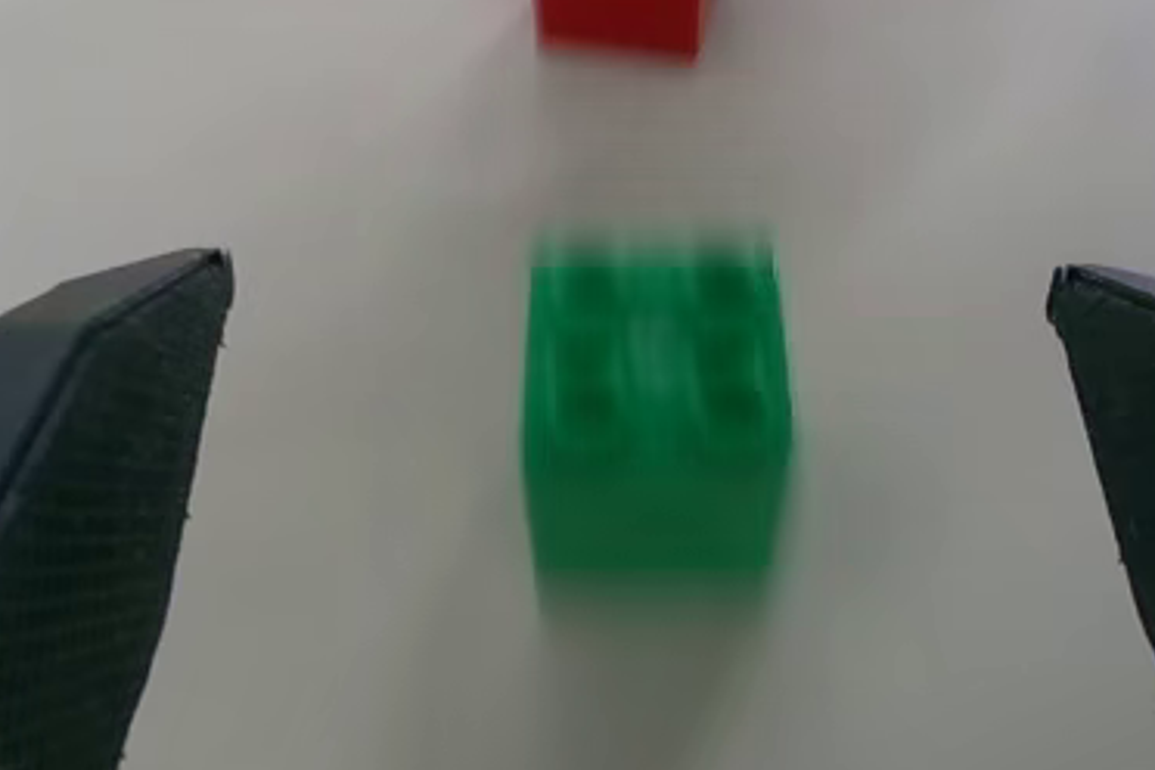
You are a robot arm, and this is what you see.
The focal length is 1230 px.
Is the green cube small enough across to fit a 0.02 m opening?
a. No b. Yes
a.

Estimate the camera's range to the green cube.
a. 0.148 m b. 0.328 m c. 0.099 m d. 0.220 m
a.

